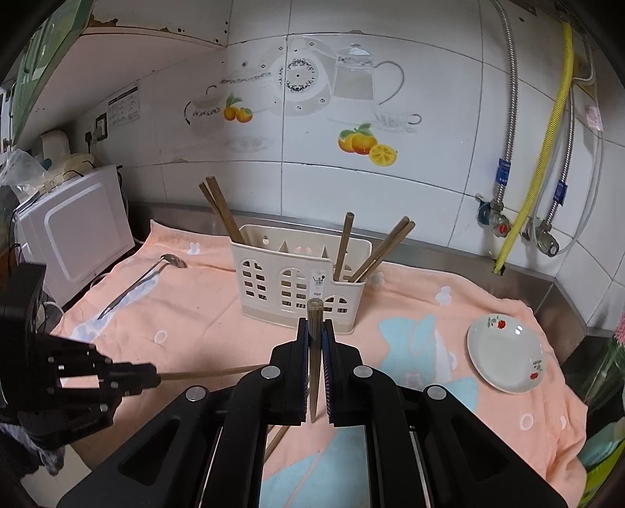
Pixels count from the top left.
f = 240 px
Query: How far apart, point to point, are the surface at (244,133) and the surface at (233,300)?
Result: Going straight from the surface at (244,133) to the surface at (233,300) covers 31.2 centimetres.
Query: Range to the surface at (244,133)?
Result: Seen from the camera, the surface at (244,133) lies at a depth of 38.9 centimetres.
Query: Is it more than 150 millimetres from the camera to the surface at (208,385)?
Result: Yes.
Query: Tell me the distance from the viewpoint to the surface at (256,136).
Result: In camera coordinates, the surface at (256,136) has a depth of 38.8 centimetres.
